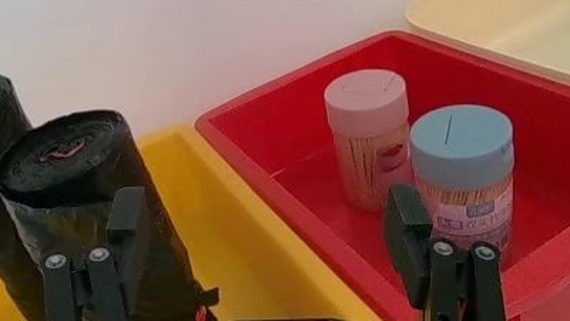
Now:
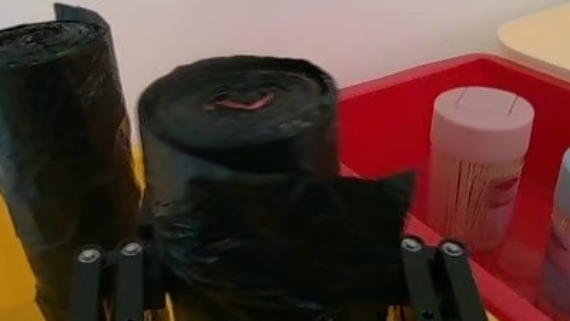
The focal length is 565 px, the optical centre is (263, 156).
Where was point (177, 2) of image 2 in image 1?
[115, 32]
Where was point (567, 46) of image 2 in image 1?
[484, 7]
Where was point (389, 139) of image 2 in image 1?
[314, 121]
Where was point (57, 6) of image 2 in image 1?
out of view
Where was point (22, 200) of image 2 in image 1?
out of view
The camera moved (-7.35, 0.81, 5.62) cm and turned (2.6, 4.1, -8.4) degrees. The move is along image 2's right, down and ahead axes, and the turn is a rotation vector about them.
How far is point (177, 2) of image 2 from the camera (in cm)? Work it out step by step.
Same point in image 1: (115, 32)
Lens distortion: small
Without the rotation = (115, 32) rotated by (-2.6, -4.1, 8.4) degrees = (91, 33)
Shift in x = 91 - 177 = -86 px
Pixels from centre = 91 - 263 = -172 px
Depth = (focal length × move right - pixels from centre × move ahead) / shift = (565 × (-7.35) - (-172) × 5.62) / (-86) = (-4152.75 - (-966.64)) / (-86) = -3186.11 / (-86) = 37.0 cm
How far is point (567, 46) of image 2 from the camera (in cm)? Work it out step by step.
Same point in image 1: (484, 7)
Lens distortion: small
Without the rotation = (484, 7) rotated by (-2.6, -4.1, 8.4) degrees = (454, 67)
Shift in x = 454 - 567 = -113 px
Pixels from centre = 454 - 263 = 191 px
Depth = (focal length × move right - pixels from centre × move ahead) / shift = (565 × (-7.35) - 191 × 5.62) / (-113) = (-4152.75 - 1073.42) / (-113) = -5226.17 / (-113) = 46.2 cm
